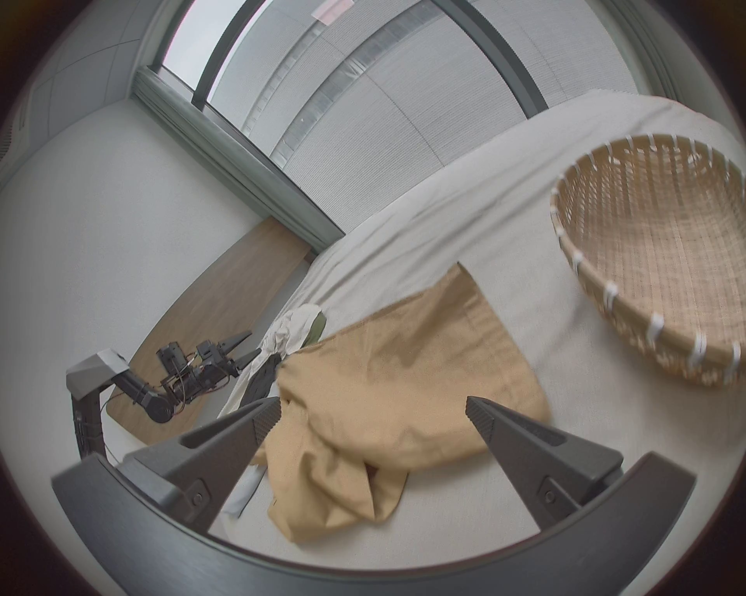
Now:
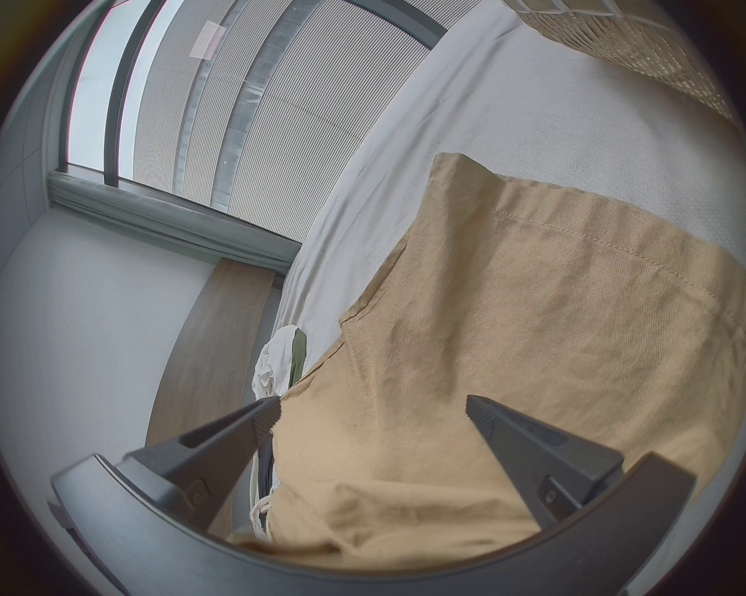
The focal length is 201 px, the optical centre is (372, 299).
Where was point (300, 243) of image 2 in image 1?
[342, 233]
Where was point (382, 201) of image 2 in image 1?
[422, 259]
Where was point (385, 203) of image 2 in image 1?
[423, 263]
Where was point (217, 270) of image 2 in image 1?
[262, 224]
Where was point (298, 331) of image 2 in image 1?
[321, 313]
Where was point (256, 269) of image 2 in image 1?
[296, 237]
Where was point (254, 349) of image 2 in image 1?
[268, 305]
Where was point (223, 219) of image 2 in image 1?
[287, 183]
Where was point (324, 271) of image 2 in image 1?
[360, 279]
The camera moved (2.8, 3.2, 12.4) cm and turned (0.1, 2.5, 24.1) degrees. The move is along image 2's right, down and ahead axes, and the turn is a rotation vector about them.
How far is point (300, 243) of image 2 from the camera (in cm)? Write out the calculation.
In image 1: (342, 233)
Lens distortion: small
With the camera's turn undone = (342, 233) rotated by (-0.1, -2.5, -24.1) degrees = (309, 253)
Shift in y = 253 − 243 = 10 px
Pixels from centre = 253 − 299 = -46 px
Depth = (focal length × move down − pixels from centre × move ahead) ÷ shift = (201 × 3.2 − (-46) × 12.4) ÷ 10 = (643.2 − (-570.4)) ÷ 10 = 1213.6 ÷ 10 = 121.4 cm
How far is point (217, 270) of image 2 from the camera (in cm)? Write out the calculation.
In image 1: (262, 224)
Lens distortion: too large to triangulate
Depth ≈ 106.3 cm
